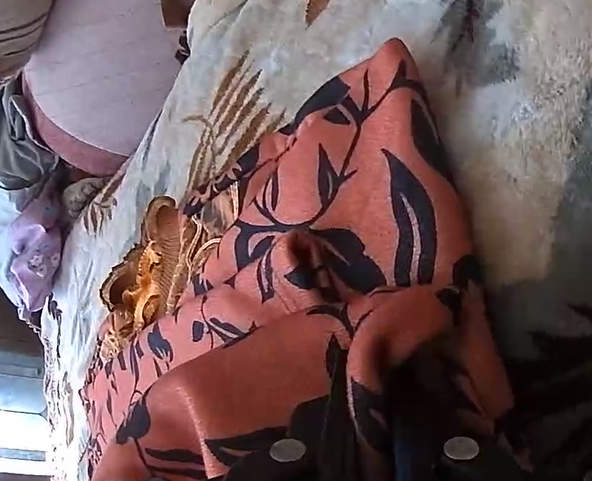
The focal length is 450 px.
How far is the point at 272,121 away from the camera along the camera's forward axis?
0.740 ft

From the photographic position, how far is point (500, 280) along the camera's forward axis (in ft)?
0.35

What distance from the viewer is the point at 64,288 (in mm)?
658

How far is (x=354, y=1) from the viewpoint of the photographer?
0.626 ft

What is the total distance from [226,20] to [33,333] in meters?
1.24

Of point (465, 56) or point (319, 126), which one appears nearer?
point (465, 56)

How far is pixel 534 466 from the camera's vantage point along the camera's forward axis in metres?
0.09

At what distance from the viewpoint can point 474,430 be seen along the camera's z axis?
8.4 cm

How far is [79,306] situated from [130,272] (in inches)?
12.56

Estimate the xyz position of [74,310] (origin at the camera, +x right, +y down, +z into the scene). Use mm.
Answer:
(-340, 103, 620)

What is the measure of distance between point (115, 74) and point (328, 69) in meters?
0.34

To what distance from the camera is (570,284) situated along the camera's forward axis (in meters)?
0.09

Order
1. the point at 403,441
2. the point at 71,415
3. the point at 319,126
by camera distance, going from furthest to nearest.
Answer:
the point at 71,415 > the point at 319,126 > the point at 403,441

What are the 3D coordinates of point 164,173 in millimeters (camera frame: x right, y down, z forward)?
(-110, -54, 359)

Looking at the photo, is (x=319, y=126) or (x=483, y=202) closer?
(x=483, y=202)

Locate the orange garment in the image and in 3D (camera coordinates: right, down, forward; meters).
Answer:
[332, 226], at (0.012, -0.005, 0.146)

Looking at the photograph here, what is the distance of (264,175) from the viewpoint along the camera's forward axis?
19.2cm

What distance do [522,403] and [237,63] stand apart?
0.842ft
